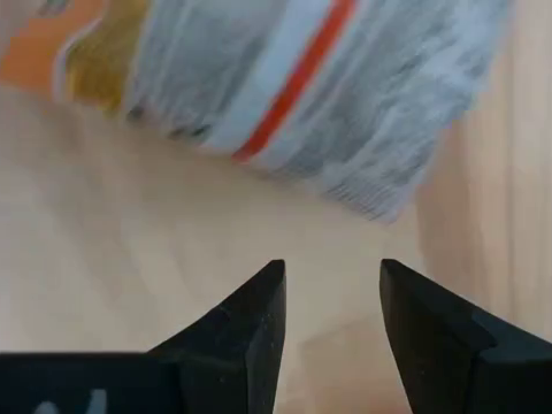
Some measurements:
sensor-to-spot at (x=352, y=91) distance (inches)	3.8
the spot at (x=296, y=24) z distance from camera (inches)	3.3
the spot at (x=529, y=151) depth from viewpoint (inches)	6.5
relative depth the spot at (x=160, y=269) wrt the spot at (x=261, y=83) (inches)	2.0
the spot at (x=160, y=269) ↔ the spot at (x=529, y=151) distance (inches)	6.7
measured depth of the spot at (x=179, y=89) (inches)	3.6
distance camera to the spot at (x=392, y=79) (inches)	3.9
Distance (the spot at (x=352, y=91), the spot at (x=392, y=79)) (inches)	0.5
